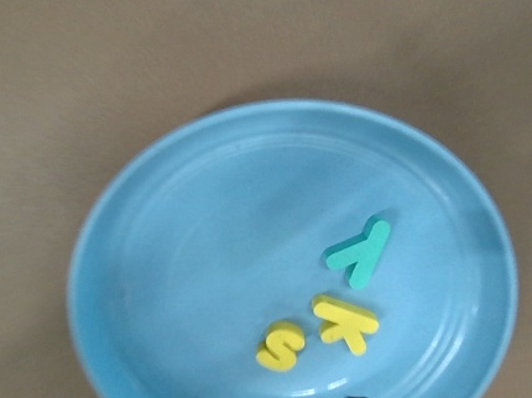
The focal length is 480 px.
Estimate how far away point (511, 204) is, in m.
0.22
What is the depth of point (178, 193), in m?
0.21
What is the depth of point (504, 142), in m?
0.21
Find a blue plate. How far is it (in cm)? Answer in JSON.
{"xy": [202, 245], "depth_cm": 22.2}
